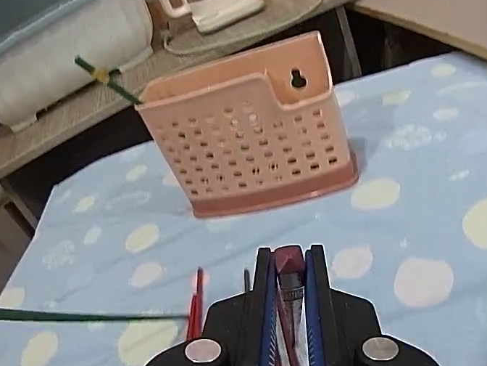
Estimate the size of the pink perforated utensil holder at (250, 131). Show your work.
Actual size ≈ 18.2 cm
Edge pixels: (165, 158), (339, 106)
Apparent size = √((339 − 165)² + (158 − 106)²) = 182 px
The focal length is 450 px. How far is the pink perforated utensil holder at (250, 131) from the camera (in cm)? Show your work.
Distance = focal length × actual size / apparent size = 450 × 18.2 / 182 = 45.0 cm
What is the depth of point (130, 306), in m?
0.400
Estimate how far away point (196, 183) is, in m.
0.462
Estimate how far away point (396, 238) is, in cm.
37.3
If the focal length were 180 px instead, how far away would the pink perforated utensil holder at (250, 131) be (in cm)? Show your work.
Distance = focal length × actual size / apparent size = 180 × 18.2 / 182 = 18.0 cm
